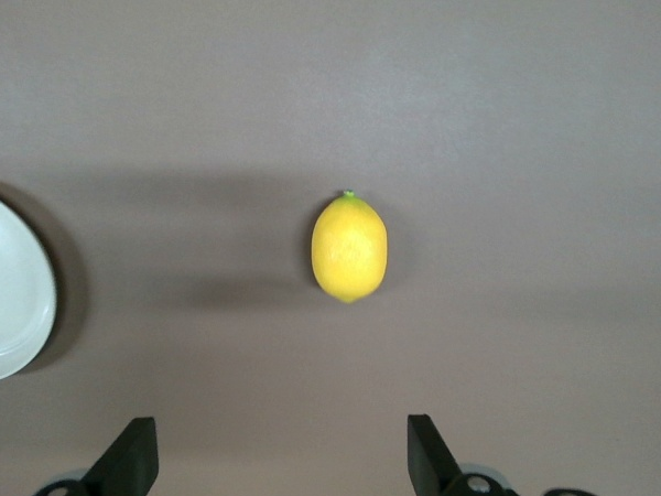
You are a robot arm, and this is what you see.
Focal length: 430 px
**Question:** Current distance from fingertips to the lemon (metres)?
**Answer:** 0.191 m

